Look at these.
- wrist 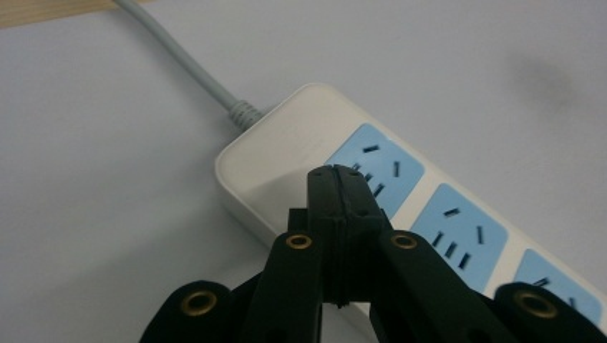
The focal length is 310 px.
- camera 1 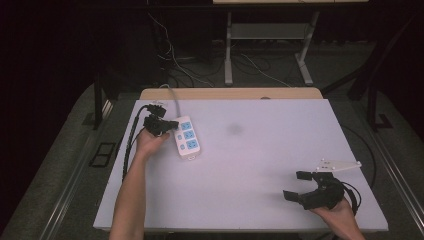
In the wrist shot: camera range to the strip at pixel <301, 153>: 12.6 centimetres
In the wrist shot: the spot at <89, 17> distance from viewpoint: 17.4 centimetres
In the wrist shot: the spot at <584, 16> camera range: 27.0 centimetres
